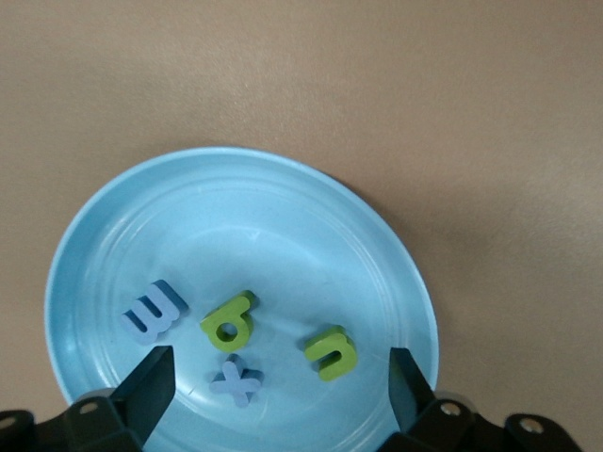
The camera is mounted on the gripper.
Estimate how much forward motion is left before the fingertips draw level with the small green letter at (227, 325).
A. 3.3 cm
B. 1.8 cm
A

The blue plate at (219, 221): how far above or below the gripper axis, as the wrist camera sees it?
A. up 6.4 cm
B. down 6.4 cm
A

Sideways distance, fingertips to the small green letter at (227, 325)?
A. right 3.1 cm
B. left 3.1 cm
B

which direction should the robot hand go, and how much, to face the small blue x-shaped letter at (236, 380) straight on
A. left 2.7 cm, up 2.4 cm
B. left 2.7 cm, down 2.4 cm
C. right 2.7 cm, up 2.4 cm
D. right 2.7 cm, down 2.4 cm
B

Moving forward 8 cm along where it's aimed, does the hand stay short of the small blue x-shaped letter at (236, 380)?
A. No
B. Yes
A

